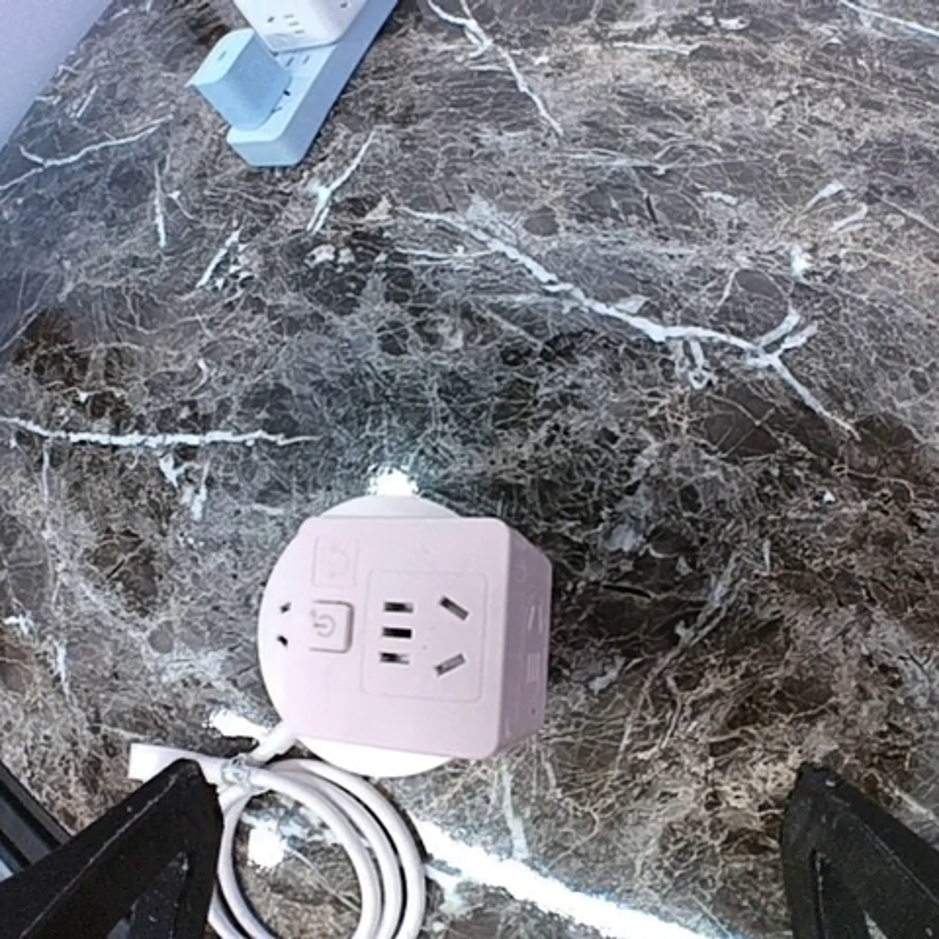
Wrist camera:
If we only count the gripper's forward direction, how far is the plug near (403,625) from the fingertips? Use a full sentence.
The forward offset of the plug near (403,625) from the gripper's fingertips along the approach axis is 6.7 centimeters.

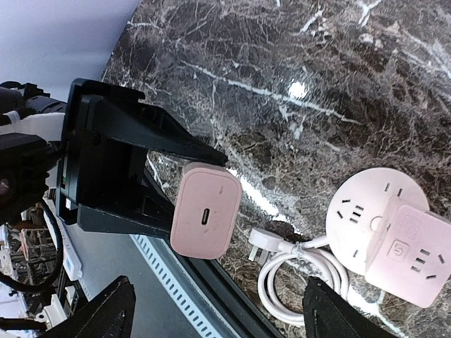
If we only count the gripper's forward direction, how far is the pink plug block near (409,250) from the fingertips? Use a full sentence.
The forward offset of the pink plug block near (409,250) from the gripper's fingertips along the approach axis is 2.1 centimeters.

